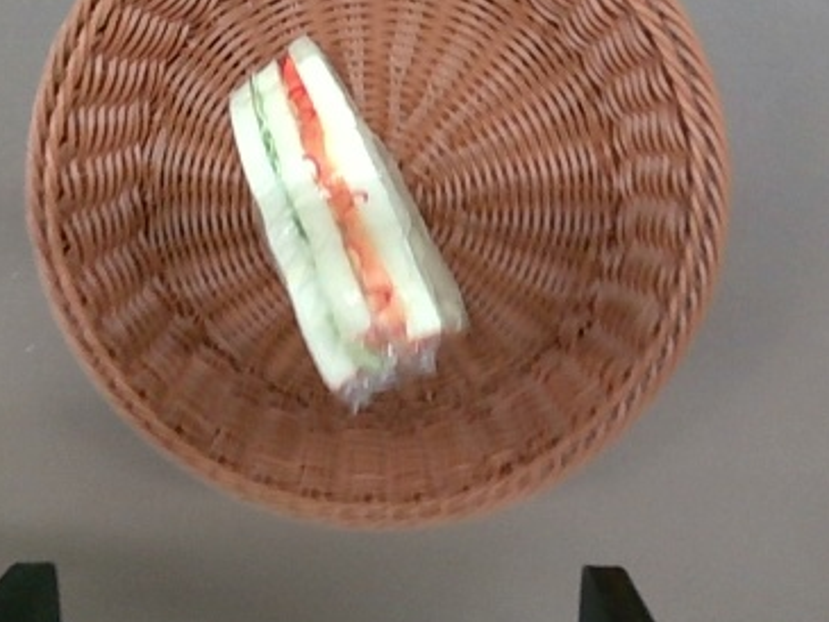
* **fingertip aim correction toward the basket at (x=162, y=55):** 0.088 m left / 0.119 m up.
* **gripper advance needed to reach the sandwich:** 0.173 m.
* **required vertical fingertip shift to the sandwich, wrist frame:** 0.049 m up.
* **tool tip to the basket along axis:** 0.247 m.
